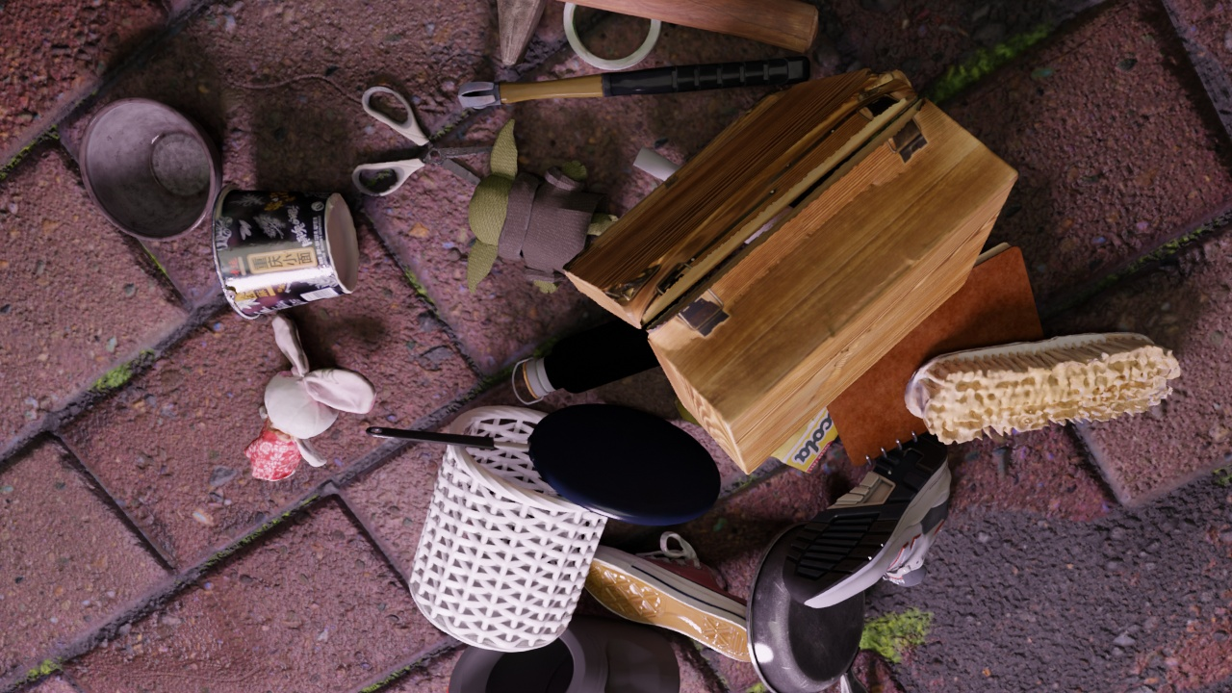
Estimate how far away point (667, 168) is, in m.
0.856
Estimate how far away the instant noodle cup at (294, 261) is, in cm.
91.4
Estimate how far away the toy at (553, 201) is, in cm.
89.6
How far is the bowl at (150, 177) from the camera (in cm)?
92.7
